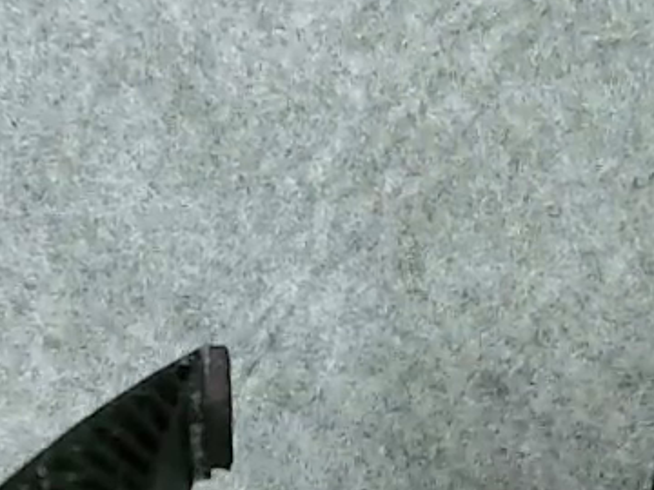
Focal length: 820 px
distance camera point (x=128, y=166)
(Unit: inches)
7.9 inches

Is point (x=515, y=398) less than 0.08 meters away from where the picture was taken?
no

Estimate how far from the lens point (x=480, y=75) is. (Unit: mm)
213 millimeters

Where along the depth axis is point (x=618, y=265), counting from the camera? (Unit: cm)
21.4 centimeters

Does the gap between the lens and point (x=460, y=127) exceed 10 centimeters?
yes

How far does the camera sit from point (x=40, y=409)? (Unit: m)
0.196 meters

